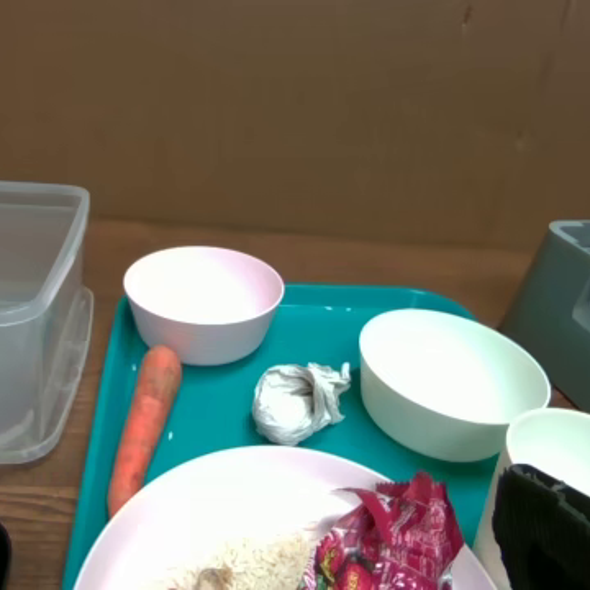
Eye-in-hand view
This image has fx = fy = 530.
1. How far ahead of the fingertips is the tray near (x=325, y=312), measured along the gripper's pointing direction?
341 mm.
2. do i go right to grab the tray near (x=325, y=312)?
Yes.
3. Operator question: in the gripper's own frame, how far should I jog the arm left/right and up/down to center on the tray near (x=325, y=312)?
Right: 71 mm and down: 144 mm.
